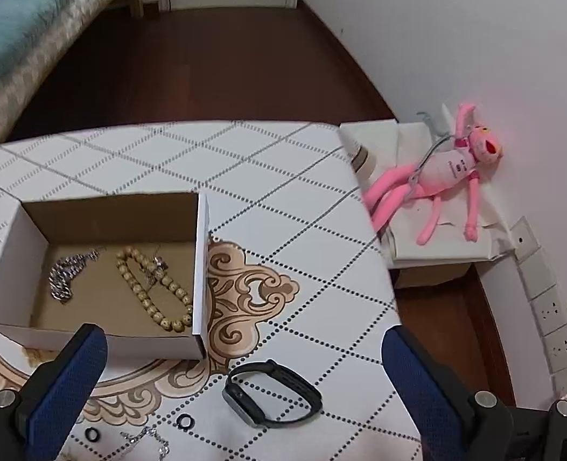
In this picture, how far from the camera is point 233,217? Measure in meters. Leave out the unit.
0.333
Estimate the camera's range to point 388,184. Measure in meters. Leave out the unit.
0.708
What distance separates point 499,250 from the camera? Measure in meters. Leave out the unit.
0.664
How far from point 412,79 is point 499,250? Measure in meters. Leave out the unit.
0.613
Tell me how far into the scene point 442,1 sits, measured from the camera. Measure in meters. Leave out the unit.
0.701
Figure out the depth difference between point 342,7 and the closer point 497,322
Measure in meters. Leave out the unit.
0.655
So how far away from us is point 412,79 in this picture? Measure in meters. Leave out the unit.
0.953
